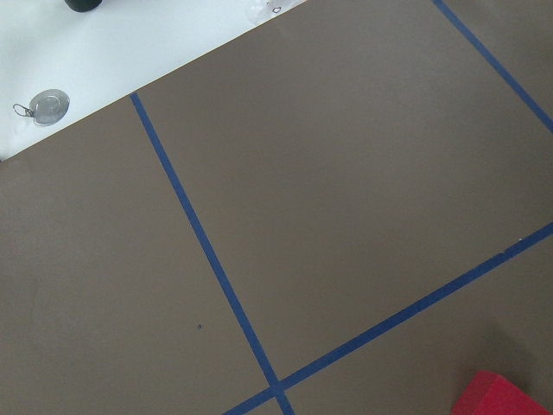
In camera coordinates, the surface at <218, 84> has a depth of 51.6 cm.
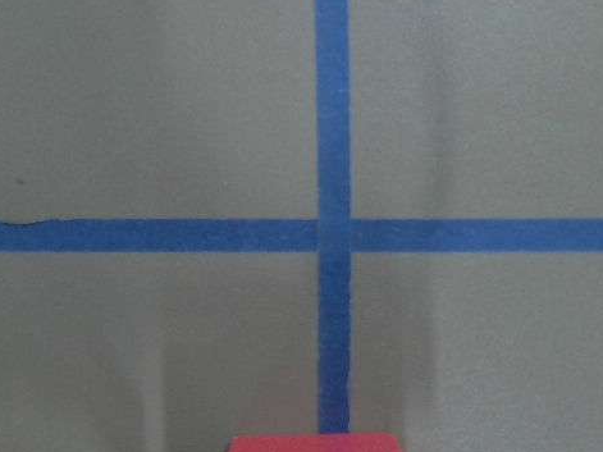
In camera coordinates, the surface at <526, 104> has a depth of 18.2 cm.
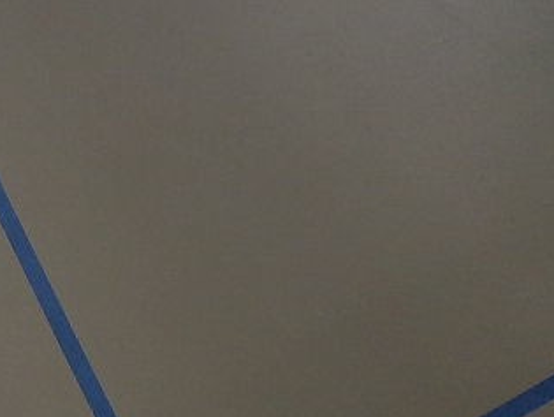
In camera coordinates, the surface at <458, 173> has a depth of 46.1 cm.
